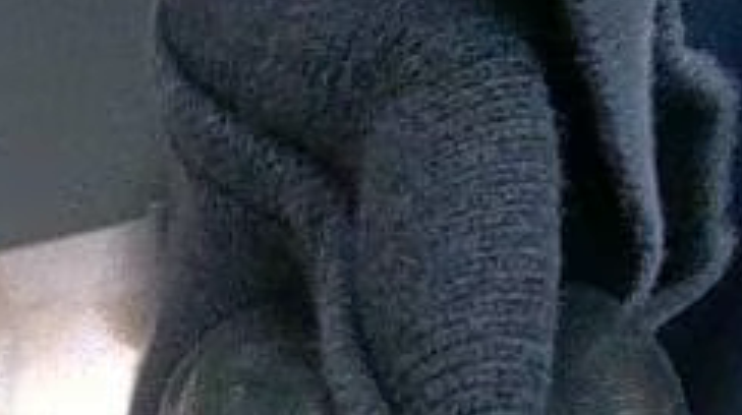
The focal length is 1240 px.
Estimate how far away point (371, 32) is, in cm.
7.9
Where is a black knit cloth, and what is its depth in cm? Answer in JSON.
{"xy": [441, 105], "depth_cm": 7.3}
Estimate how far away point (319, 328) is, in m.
0.073
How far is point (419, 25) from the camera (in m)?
0.076
